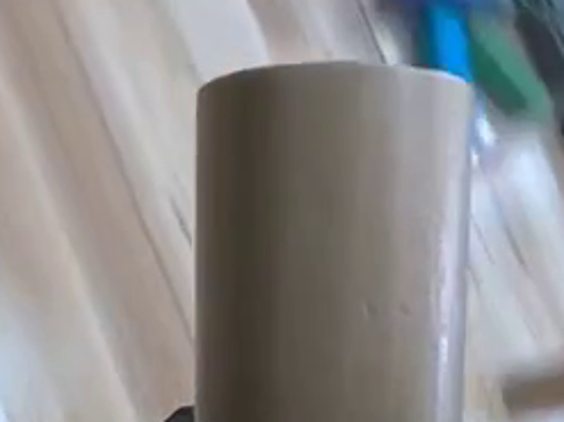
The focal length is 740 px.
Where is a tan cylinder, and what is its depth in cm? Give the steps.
Location: (332, 140)
Opposite edges: (197, 375), (462, 375)
Size in pixels = 462 - 197 = 265 px
True size ~ 2.9 cm
Distance from the camera = focal length * true size / size in pixels = 740 * 2.9 / 265 = 8.1 cm
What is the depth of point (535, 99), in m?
0.46
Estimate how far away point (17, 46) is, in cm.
27.6
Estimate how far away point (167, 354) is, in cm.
28.0
